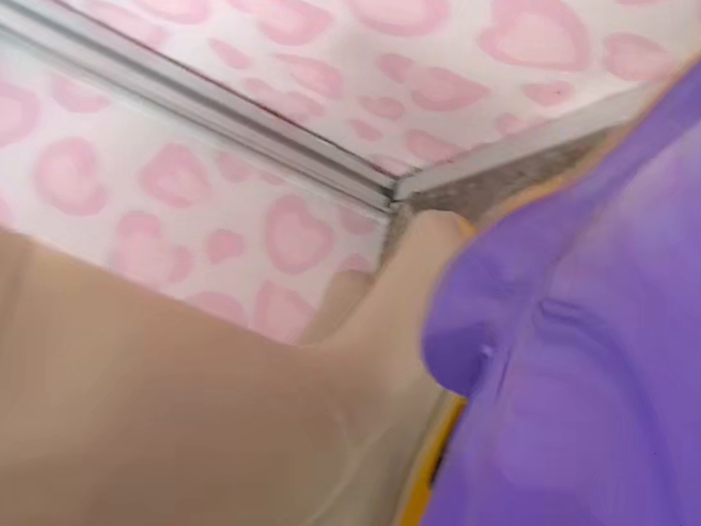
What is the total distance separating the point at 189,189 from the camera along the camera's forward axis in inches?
23.57

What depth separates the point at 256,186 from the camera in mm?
624

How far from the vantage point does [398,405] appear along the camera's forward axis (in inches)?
15.43

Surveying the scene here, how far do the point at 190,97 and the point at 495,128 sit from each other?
0.262 metres

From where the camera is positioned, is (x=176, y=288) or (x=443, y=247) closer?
(x=443, y=247)

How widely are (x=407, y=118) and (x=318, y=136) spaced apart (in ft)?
0.379

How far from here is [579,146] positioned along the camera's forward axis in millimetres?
405

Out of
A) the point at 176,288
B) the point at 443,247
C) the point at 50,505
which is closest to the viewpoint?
the point at 50,505

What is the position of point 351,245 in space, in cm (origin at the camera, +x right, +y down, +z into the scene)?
(0.7, -1.7, 66.3)

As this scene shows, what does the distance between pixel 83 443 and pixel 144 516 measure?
0.044 m

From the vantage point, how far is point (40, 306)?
0.318m

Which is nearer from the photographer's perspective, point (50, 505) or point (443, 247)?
point (50, 505)

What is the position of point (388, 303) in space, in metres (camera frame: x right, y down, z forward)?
(0.028, 0.024, 0.419)

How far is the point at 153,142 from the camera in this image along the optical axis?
0.588 m

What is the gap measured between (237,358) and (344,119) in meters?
0.269

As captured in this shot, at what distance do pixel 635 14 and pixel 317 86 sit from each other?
10.42 inches

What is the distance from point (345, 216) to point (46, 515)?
404 millimetres

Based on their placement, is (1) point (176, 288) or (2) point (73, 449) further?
(1) point (176, 288)

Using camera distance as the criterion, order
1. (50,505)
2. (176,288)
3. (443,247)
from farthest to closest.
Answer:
(176,288), (443,247), (50,505)

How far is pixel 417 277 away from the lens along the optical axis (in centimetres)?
41.8

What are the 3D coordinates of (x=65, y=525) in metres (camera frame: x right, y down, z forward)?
(-0.124, 0.109, 0.312)

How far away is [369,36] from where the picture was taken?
0.438 metres

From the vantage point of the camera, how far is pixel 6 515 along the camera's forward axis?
0.991ft
